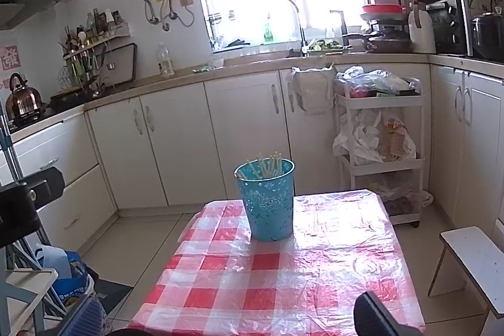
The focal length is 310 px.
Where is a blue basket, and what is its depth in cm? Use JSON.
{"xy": [266, 197], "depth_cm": 64.4}
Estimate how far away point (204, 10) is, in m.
1.713
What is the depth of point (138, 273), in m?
1.416
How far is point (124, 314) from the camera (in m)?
1.172
